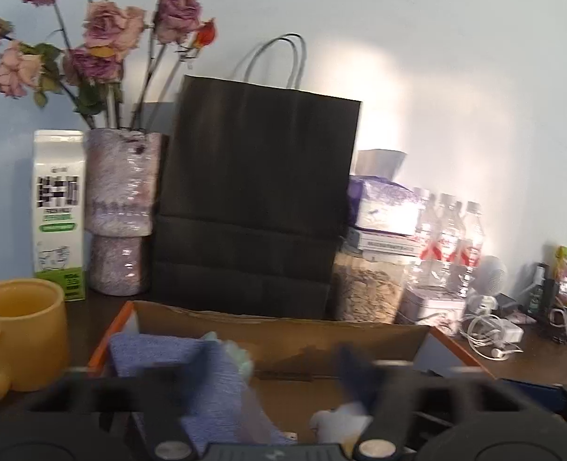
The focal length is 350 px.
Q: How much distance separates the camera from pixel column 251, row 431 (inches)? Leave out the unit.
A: 7.4
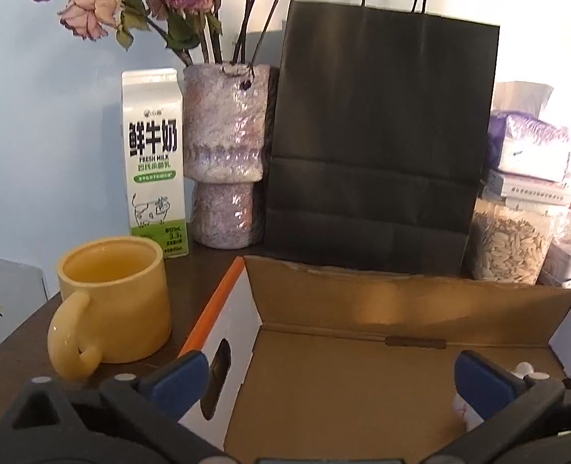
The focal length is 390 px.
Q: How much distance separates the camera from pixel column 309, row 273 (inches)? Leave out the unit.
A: 12.8
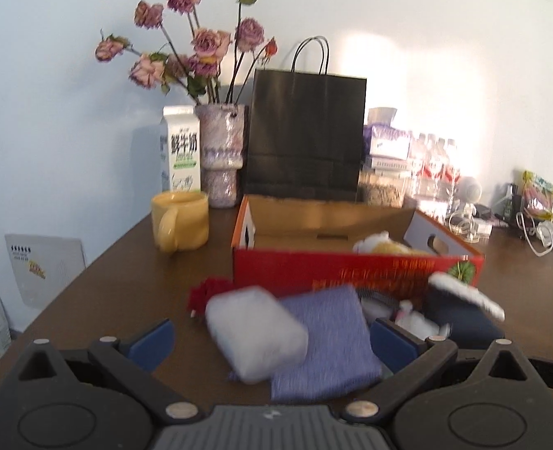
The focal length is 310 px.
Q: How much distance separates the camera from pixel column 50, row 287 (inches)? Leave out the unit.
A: 36.4
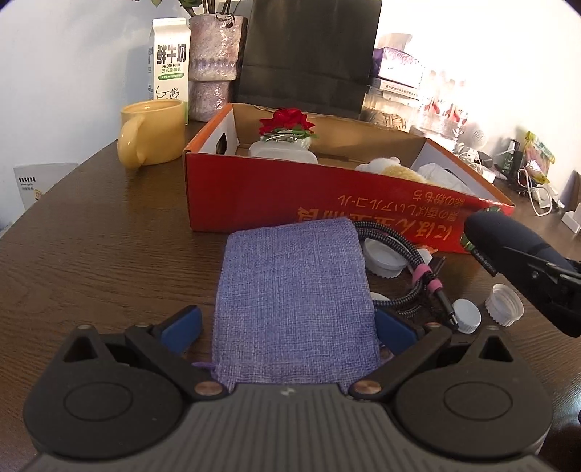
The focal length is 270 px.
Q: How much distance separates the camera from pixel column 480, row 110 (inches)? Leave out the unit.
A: 22.6
